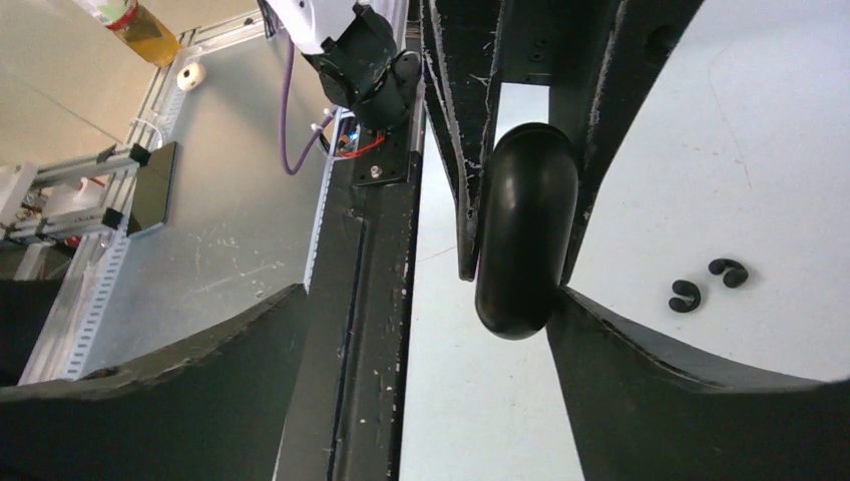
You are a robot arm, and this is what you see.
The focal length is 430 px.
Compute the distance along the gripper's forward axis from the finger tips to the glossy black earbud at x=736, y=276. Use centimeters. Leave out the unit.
11.1
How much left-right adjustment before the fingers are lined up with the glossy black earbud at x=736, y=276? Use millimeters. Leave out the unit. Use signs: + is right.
242
